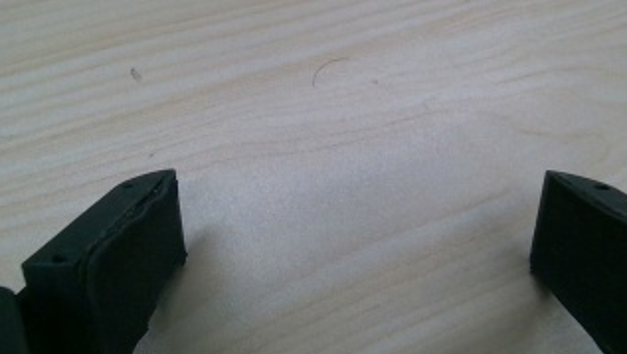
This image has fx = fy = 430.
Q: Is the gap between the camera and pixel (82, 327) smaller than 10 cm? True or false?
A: true
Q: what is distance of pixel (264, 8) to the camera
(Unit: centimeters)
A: I'd say 14.0 cm.
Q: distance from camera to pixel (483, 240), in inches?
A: Roughly 4.0 in.
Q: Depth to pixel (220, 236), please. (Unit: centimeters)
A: That's 10.3 cm.
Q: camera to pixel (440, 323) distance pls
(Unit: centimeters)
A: Somewhere near 9.3 cm.
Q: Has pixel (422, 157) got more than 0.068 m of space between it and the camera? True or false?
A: true
